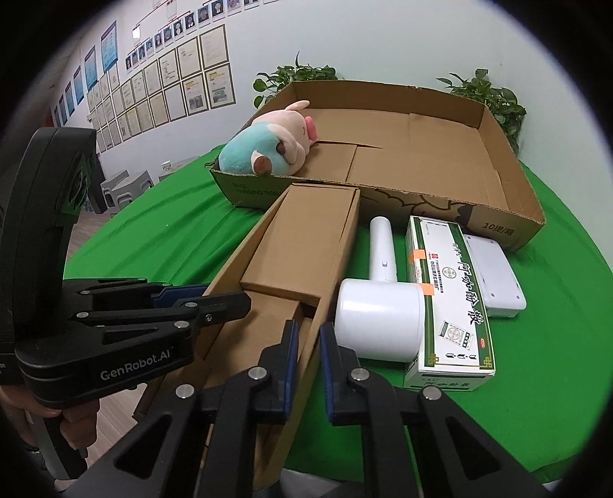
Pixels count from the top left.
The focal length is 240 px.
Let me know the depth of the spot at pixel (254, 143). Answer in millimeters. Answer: 267 millimeters or so.
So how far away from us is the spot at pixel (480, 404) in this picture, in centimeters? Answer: Somewhere near 12 centimeters.
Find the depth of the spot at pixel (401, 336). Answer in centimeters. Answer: The depth is 13 centimeters.
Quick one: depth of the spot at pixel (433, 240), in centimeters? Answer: 21 centimeters or so.
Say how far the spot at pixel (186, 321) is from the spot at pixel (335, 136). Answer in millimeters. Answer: approx 416 millimeters
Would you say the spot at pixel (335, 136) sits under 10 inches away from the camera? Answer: no
